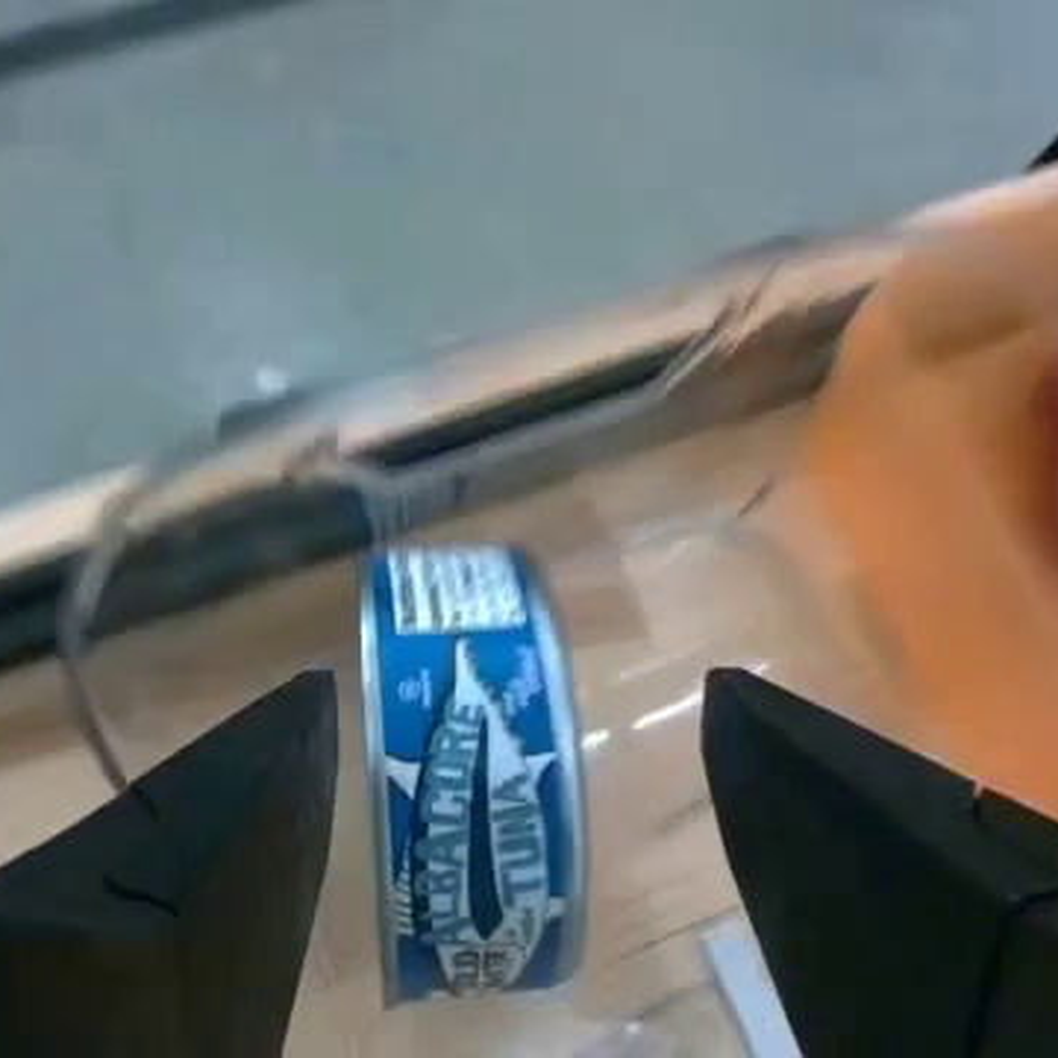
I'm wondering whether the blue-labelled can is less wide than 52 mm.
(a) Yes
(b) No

a

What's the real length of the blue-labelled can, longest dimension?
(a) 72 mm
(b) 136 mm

a

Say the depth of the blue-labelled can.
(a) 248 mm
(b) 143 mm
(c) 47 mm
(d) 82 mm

b

